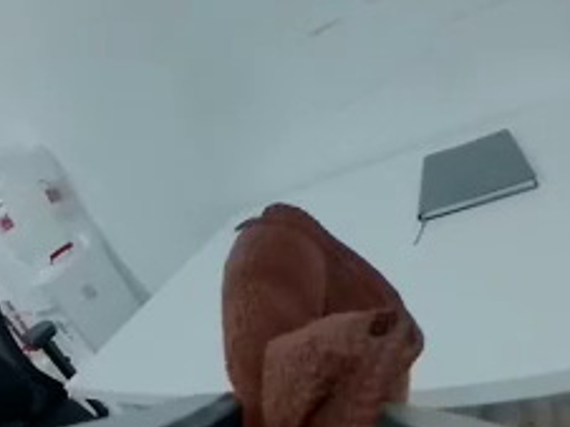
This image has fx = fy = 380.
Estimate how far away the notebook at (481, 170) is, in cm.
53.8
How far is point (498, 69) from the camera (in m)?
0.654
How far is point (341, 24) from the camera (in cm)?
74.7
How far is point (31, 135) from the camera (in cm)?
139.1
